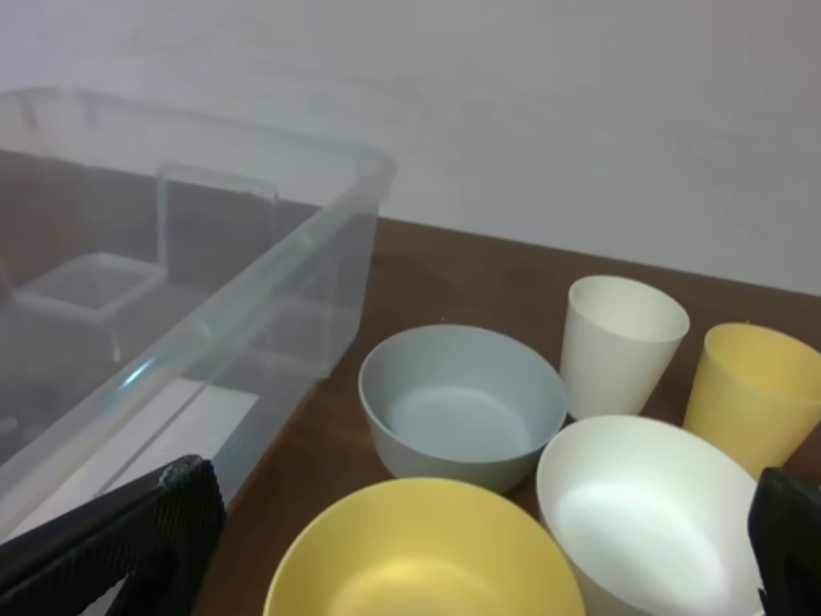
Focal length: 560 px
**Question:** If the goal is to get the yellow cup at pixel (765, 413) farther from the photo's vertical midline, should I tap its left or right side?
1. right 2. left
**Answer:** 2.

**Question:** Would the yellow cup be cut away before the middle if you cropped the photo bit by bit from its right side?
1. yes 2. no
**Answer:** 1.

